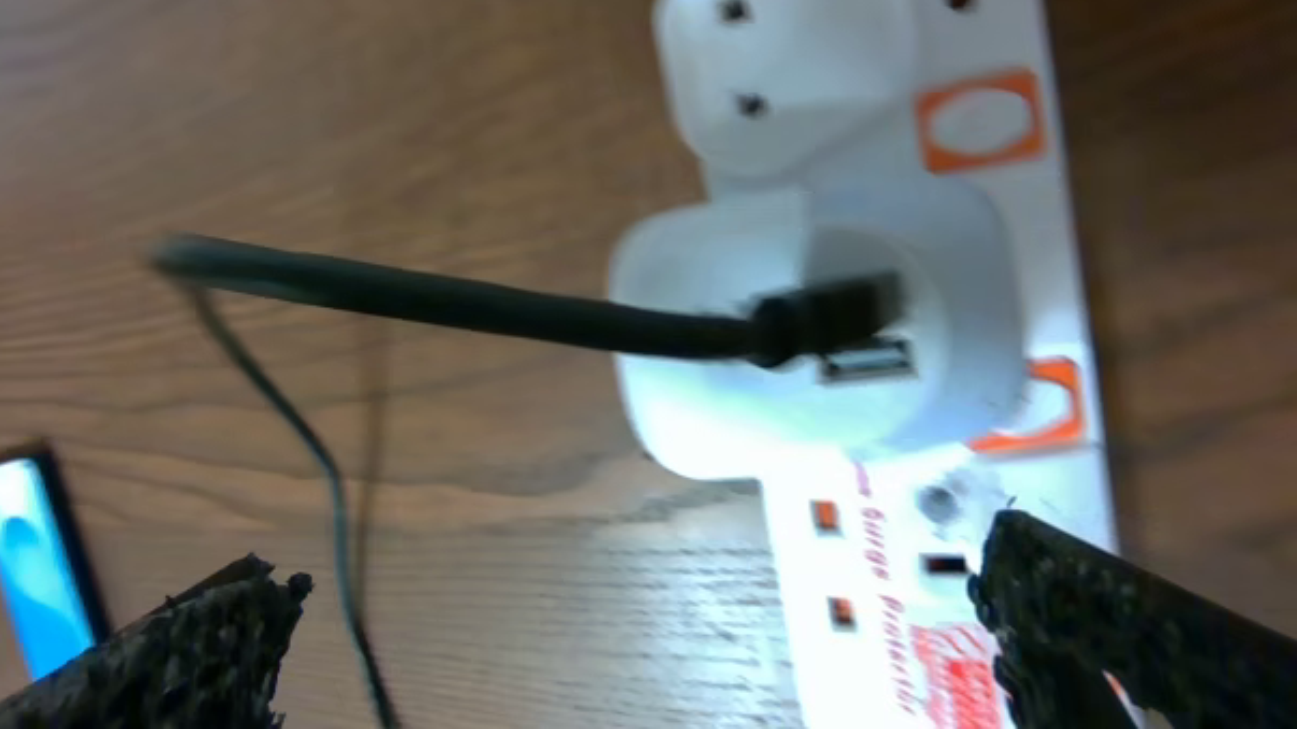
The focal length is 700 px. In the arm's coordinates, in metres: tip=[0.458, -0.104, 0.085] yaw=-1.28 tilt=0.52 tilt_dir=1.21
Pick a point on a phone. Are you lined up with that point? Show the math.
Phone: pixel (18, 499)
Going straight down, the gripper lands at: (758, 433)
Error right in the image ≈ -0.355 m
Error up in the image ≈ -0.073 m
Image right, in the arm's axes = (cos(yaw), sin(yaw)) = (cos(-1.28), sin(-1.28)) = (0.287, -0.958)
Image up, in the arm's axes = (-sin(yaw), cos(yaw)) = (0.958, 0.287)
Move = error right × image right + error up × image up = -0.355 × (0.287, -0.958) + (-0.073) × (0.958, 0.287) = (-0.172, 0.319) m
New position = tip + move = (0.458, -0.104) + (-0.172, 0.319) = (0.286, 0.215) m
Length of the move = √((-0.172)² + 0.319²) = 0.362 m
Lined up (within 0.02 m)? 0.362 ≥ 0.02, so no
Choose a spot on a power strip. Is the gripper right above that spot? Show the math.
Power strip: pixel (859, 69)
Going straight down, the gripper lands at: (758, 433)
Error right in the image ≈ 0.024 m
Error up in the image ≈ 0.080 m
Image right, in the arm's axes = (cos(yaw), sin(yaw)) = (cos(-1.28), sin(-1.28)) = (0.287, -0.958)
Image up, in the arm's axes = (-sin(yaw), cos(yaw)) = (0.958, 0.287)
Move = error right × image right + error up × image up = 0.024 × (0.287, -0.958) + 0.080 × (0.958, 0.287) = (0.084, 0.000) m
New position = tip + move = (0.458, -0.104) + (0.084, 0.000) = (0.542, -0.104) m
Length of the move = √(0.084² + 0.000²) = 0.084 m
Lined up (within 0.02 m)? 0.084 ≥ 0.02, so no
